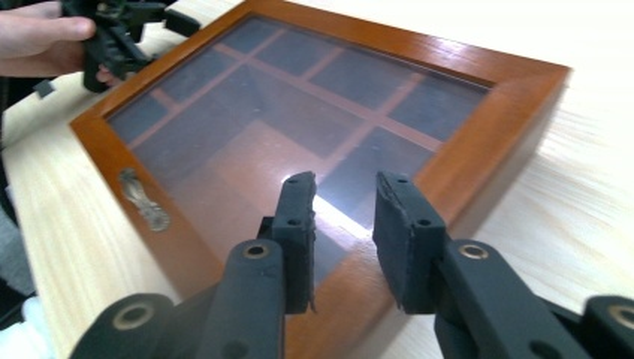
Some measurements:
(1) is the camera less than 33 centimeters away from the spot at [519, 127]
True or false?
Solution: true
(2) Please tell me whether the spot at [513, 243] or the spot at [331, 47] is farther from the camera. Use a full sentence.
Solution: Of the spot at [513, 243] and the spot at [331, 47], the camera is farther from the spot at [331, 47].
(3) Compute the depth of the spot at [522, 198] in camera coordinates. Use centimetres. Use a full sentence.
Solution: From the lens, the spot at [522, 198] is about 18.7 centimeters away.
(4) Estimate the distance from the camera to the spot at [399, 261]. Use centimetres. Use a full sentence.
Solution: The distance between the lens and the spot at [399, 261] is 8.1 centimeters.
(5) Based on this photo, what's the distance between the spot at [331, 47] and the spot at [588, 35]? Use centimetres. Use a full sentence.
Solution: As the crow flies, the spot at [331, 47] to the spot at [588, 35] is 19.8 centimeters.
